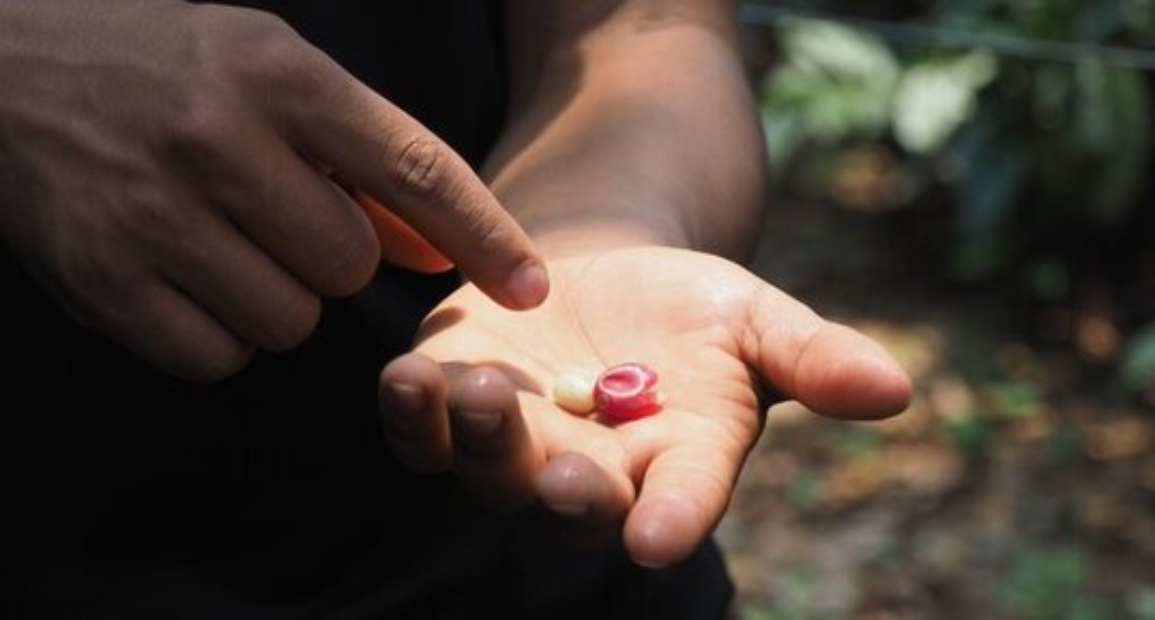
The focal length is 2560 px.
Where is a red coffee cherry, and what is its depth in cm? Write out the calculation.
Location: (627, 393)
Edge pixels: (593, 395), (658, 391)
Span in pixels = sqrt((658 - 593)^2 + (395 - 391)^2) = 65 px
Physical span: about 1.5 cm
Distance from the camera = focal length * physical span / span in pixels = 2560 * 1.5 / 65 = 59.1 cm
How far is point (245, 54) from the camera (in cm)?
52.9
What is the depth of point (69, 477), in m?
0.593
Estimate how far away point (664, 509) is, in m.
0.531
